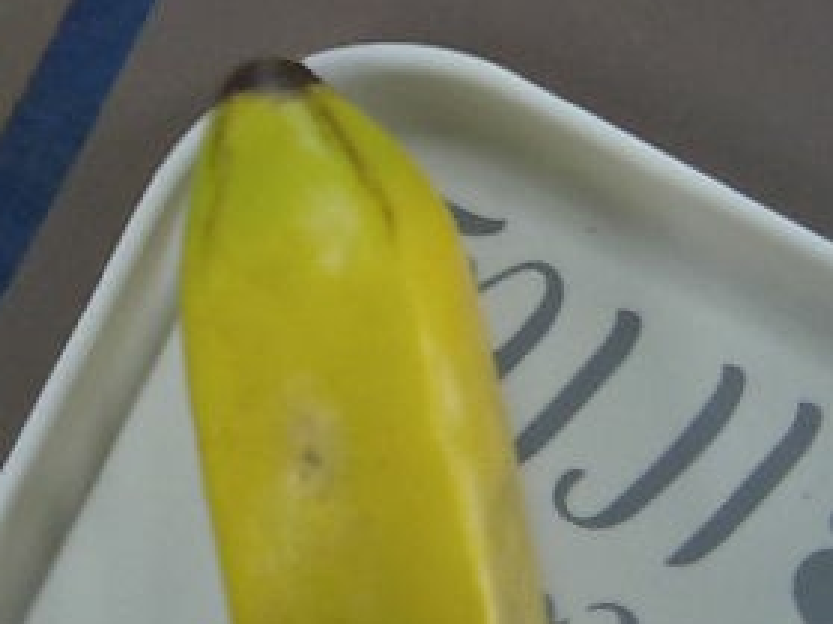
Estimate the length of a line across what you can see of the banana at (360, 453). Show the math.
Physical size: about 3.5 cm
Endpoints: (203, 483), (506, 427)
Size in pixels = sqrt((506 - 203)^2 + (483 - 427)^2) = 308 px
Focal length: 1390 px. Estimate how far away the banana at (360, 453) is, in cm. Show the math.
Distance = focal length * physical size / size in pixels = 1390 * 3.5 / 308 = 15.8 cm
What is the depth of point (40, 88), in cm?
18.2
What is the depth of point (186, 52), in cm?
18.4
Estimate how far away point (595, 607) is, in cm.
18.6
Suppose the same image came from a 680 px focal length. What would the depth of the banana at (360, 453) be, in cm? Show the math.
Distance = focal length * physical size / size in pixels = 680 * 3.5 / 308 = 7.7 cm
